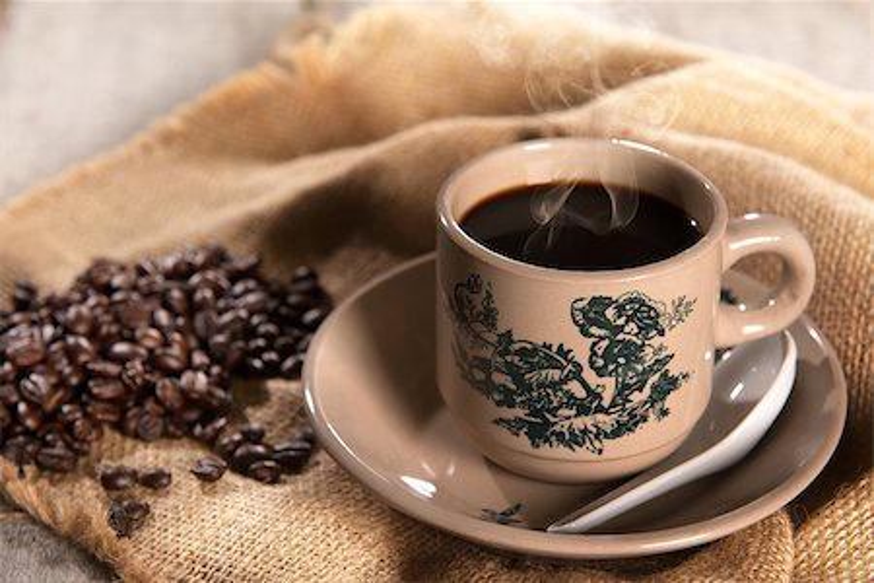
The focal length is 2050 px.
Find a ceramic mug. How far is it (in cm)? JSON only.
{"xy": [593, 325], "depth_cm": 52.7}
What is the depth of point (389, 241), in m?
0.72
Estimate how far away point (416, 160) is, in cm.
70.9
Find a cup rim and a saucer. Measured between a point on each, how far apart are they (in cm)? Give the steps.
Cup rim: pixel (577, 276), depth ≈ 52.1 cm
Saucer: pixel (504, 504), depth ≈ 56.1 cm
Difference across the image ≈ 6.4 cm
Depth difference = 56.1 − 52.1 = 4.0 cm
Straight-line distance = √(difference across the image² + depth difference²) = √(6.4² + 4.0²) = 7.5 cm
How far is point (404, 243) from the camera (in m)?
0.71
